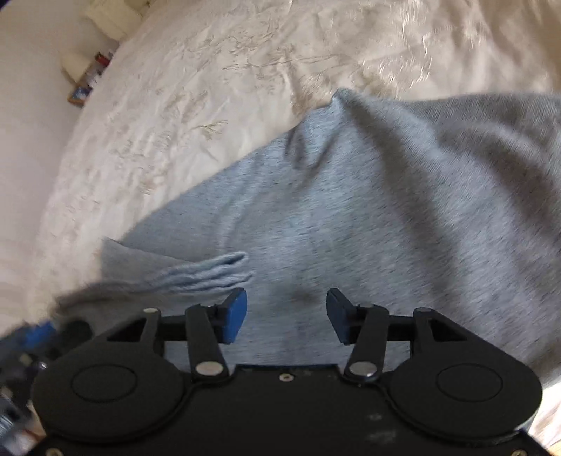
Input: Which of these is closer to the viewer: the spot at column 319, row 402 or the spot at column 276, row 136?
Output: the spot at column 319, row 402
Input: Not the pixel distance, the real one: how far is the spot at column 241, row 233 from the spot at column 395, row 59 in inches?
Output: 9.8 inches
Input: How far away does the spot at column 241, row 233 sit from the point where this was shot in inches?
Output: 9.1 inches
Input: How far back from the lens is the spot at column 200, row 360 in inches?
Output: 2.4 inches
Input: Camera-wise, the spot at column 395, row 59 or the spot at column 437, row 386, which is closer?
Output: the spot at column 437, row 386
